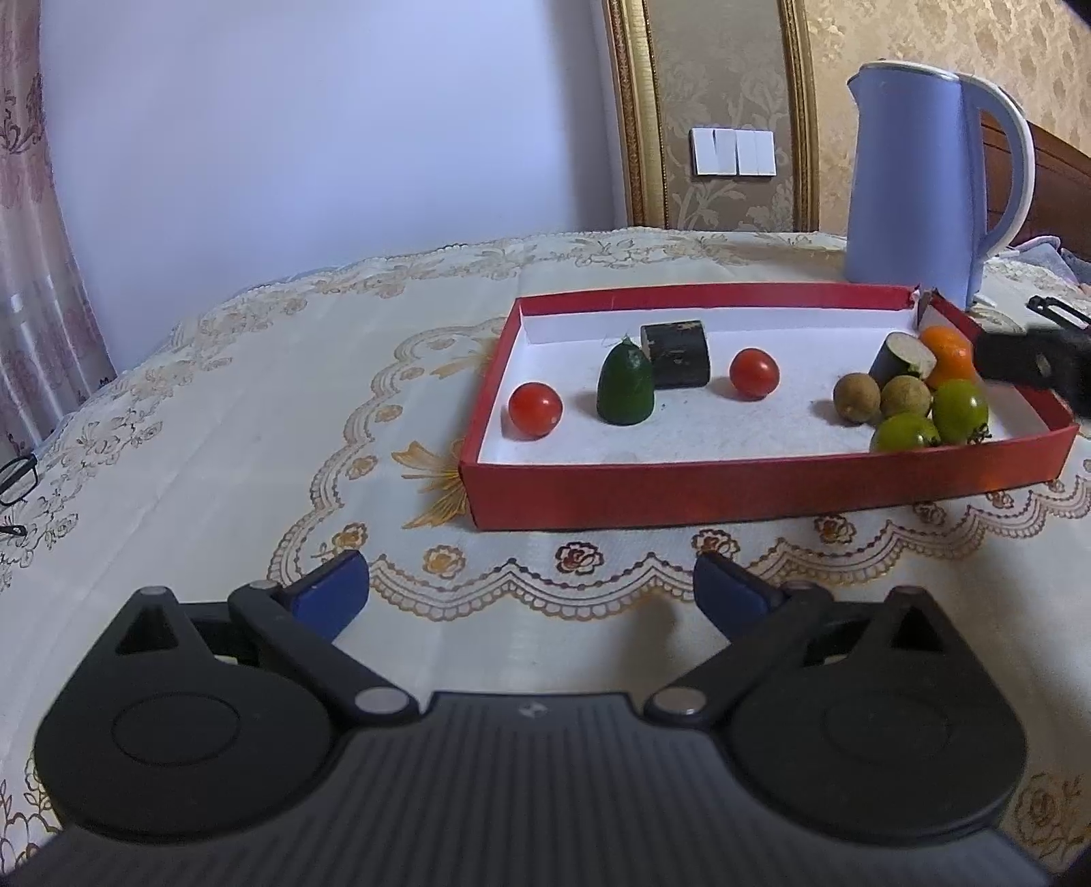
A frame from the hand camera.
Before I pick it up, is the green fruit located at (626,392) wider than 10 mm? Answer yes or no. Yes
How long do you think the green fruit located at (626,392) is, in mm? 43 mm
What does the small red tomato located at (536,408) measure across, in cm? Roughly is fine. 3 cm
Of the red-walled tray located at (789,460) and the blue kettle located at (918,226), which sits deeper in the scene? The blue kettle
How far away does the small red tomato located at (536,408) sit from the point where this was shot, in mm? 244 mm
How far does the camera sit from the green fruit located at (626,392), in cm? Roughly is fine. 25 cm
